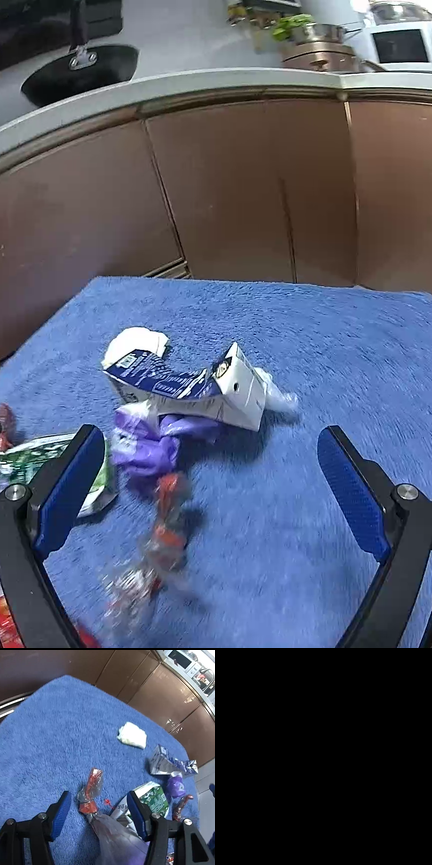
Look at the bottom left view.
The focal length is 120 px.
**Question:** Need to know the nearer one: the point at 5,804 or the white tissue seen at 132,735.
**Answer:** The point at 5,804.

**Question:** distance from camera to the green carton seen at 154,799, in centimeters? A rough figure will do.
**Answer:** 17 cm.

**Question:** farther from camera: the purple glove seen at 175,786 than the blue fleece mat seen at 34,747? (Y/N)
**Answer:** Y.

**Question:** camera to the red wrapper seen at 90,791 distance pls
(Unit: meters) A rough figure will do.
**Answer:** 0.13 m.

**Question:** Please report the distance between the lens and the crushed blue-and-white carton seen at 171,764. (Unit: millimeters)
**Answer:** 201 mm.

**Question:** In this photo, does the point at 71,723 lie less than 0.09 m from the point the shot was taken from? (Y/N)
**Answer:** N.

